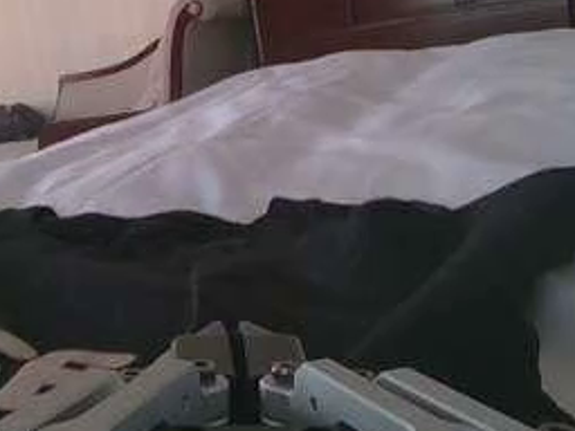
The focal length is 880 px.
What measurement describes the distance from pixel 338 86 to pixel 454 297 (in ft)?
2.51

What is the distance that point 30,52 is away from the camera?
421.4cm

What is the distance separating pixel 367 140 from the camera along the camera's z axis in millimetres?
646

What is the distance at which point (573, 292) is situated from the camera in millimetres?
340

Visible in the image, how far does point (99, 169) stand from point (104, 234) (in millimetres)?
224

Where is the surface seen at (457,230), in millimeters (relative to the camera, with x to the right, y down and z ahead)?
(70, 5, 379)

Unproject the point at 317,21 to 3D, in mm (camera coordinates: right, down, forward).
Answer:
(109, -717, 3226)

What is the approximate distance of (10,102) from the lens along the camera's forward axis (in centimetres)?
431.4

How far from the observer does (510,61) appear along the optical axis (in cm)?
102.7

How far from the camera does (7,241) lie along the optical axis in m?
0.48

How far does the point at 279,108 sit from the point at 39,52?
11.770 feet

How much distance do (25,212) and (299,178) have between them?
7.04 inches

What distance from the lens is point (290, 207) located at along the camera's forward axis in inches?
18.99

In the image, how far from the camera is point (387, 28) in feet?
10.32

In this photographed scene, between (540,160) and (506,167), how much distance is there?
0.069ft

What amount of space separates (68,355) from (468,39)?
2.90 m

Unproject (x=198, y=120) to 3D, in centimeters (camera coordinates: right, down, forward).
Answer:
(-10.1, -10.9, 98.9)

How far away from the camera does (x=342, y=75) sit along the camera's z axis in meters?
1.19
